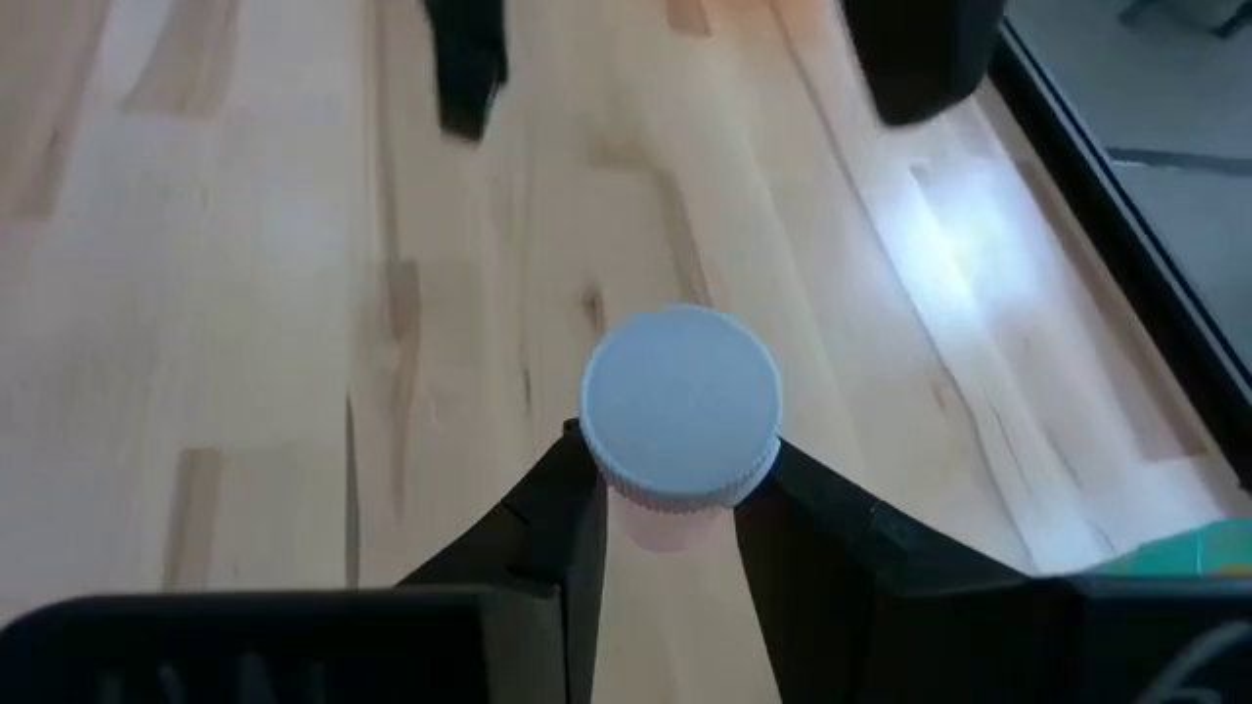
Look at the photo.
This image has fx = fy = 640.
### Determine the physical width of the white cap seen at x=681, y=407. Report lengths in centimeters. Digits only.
2.5

